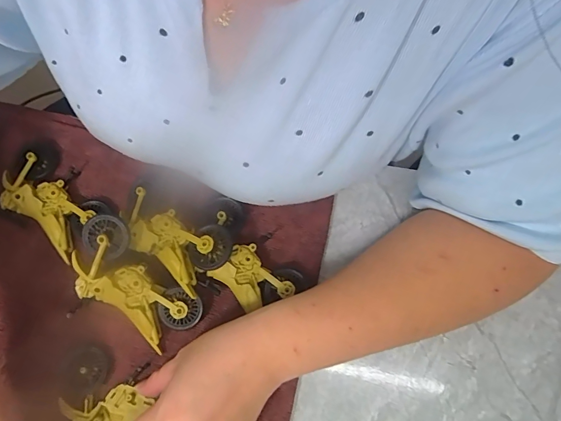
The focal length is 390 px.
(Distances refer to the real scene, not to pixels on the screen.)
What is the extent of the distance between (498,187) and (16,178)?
1.279 ft

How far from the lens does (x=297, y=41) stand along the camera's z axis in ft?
0.713

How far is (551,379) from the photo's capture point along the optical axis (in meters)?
0.331

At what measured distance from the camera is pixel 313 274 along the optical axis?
341 mm

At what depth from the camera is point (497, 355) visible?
334mm

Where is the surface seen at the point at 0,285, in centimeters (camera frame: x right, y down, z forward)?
(-24.6, 6.6, 32.0)

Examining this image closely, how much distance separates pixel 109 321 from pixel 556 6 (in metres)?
0.362

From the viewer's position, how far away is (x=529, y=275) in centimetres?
28.6

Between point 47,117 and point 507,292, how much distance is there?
41.5 cm

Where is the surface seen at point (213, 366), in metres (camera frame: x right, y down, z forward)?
(-0.046, 0.106, 0.259)

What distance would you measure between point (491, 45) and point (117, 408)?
354 millimetres

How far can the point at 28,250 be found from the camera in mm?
334

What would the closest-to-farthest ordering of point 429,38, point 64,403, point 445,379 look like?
point 429,38 < point 64,403 < point 445,379

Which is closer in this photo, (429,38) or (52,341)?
(429,38)

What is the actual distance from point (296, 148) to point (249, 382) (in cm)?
16.2

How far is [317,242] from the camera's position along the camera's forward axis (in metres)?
0.349

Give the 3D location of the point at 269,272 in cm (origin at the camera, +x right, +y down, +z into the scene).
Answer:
(-1.0, 5.3, 32.7)

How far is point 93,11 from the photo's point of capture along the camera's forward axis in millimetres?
228

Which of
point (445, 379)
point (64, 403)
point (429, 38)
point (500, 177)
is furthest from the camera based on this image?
point (445, 379)

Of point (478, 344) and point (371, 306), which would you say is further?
point (478, 344)

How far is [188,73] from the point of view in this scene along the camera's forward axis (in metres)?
0.243

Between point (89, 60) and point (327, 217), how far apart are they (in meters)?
0.228

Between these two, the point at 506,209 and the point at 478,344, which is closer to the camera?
the point at 506,209
